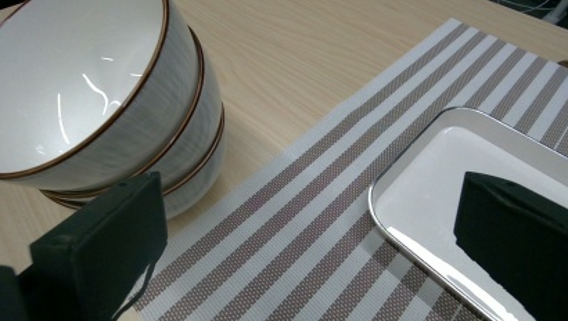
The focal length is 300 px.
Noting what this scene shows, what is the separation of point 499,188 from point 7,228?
11.31 inches

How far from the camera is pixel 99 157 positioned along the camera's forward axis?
118 millimetres

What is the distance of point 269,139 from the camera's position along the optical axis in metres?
0.259

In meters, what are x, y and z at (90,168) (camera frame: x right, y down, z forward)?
(-0.078, 0.003, 0.121)

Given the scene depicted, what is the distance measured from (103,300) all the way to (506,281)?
0.294 ft

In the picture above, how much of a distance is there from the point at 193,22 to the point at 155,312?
314 millimetres

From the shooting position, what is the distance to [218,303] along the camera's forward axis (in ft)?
0.605

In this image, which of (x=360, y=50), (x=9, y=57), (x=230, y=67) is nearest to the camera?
(x=9, y=57)

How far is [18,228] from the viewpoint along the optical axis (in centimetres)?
21.2

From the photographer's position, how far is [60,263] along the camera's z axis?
0.173 feet

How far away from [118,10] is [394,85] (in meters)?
0.243

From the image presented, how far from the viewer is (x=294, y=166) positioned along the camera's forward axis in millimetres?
243

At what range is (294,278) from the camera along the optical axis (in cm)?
19.4

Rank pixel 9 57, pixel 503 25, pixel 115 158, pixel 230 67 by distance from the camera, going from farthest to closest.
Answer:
pixel 503 25, pixel 230 67, pixel 9 57, pixel 115 158

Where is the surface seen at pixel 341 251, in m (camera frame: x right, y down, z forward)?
(0.039, 0.062, 0.204)

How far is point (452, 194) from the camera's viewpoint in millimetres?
229

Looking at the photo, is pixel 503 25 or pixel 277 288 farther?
pixel 503 25

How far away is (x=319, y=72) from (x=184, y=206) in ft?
0.655

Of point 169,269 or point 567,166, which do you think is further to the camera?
point 567,166

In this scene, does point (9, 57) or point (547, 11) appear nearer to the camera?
point (9, 57)

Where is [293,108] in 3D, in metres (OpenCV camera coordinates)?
(0.008, -0.048, 0.280)

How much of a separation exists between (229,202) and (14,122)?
131mm

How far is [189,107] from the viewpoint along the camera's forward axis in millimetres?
143
